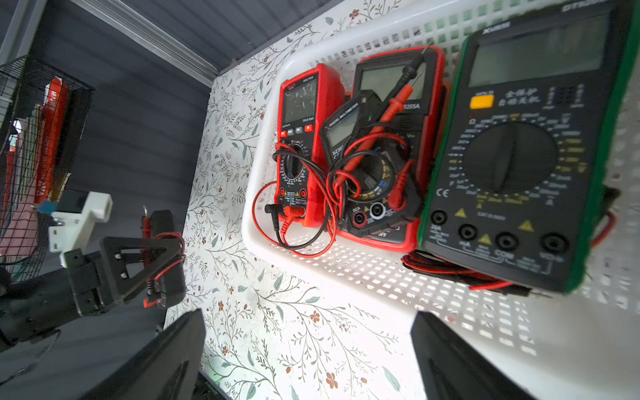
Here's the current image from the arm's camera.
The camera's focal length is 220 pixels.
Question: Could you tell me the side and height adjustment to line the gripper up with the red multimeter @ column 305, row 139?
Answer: 0.3 inches to the left, then 1.0 inches up

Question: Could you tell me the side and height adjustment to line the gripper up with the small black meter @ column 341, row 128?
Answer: 1.1 inches to the right, then 1.8 inches up

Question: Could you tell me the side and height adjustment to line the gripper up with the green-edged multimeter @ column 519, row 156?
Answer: 5.1 inches to the right, then 1.8 inches up

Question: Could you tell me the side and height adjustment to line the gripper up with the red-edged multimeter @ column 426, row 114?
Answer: 4.2 inches to the right, then 2.3 inches up

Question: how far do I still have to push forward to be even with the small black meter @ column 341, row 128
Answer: 6.4 inches

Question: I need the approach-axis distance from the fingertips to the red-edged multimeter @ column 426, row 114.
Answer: 6.2 inches

